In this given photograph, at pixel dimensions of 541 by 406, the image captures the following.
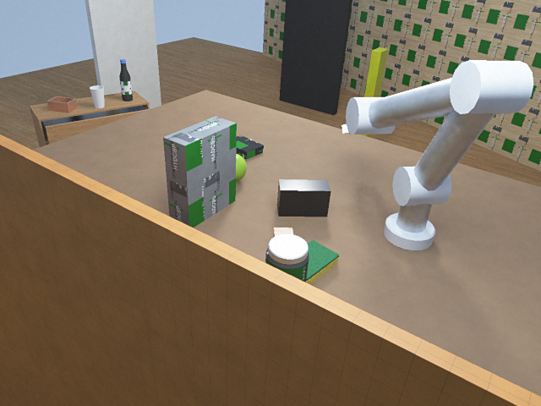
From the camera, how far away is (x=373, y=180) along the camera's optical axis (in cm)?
126.1

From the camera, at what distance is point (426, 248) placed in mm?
994

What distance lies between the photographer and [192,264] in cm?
51.7

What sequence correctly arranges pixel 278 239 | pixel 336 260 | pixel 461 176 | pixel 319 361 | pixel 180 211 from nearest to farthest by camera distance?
pixel 319 361, pixel 278 239, pixel 336 260, pixel 180 211, pixel 461 176

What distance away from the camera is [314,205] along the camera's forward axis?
1070mm

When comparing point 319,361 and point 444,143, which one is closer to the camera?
point 319,361

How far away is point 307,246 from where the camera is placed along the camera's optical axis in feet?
2.58

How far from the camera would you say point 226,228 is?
1025mm

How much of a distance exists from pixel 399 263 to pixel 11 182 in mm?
746

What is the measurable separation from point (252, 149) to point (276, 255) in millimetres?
629

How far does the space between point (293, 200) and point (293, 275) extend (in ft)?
1.03

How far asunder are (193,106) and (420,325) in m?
1.20

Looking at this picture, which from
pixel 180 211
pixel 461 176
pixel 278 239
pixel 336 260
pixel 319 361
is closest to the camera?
pixel 319 361

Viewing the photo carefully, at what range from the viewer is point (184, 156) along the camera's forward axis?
0.92 metres

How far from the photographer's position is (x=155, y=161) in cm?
129.2

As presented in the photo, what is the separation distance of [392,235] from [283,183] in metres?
0.28

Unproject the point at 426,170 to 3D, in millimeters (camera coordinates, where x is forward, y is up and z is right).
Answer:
(885, 64, 309)

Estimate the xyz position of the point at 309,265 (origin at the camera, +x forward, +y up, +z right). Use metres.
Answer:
(0.892, -0.124, 0.079)

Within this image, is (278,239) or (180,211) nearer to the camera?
(278,239)

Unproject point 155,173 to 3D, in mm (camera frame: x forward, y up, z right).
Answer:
(1228, 80, -315)

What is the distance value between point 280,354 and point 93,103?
240.4cm

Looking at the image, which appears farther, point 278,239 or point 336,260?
point 336,260

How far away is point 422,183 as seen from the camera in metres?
0.91
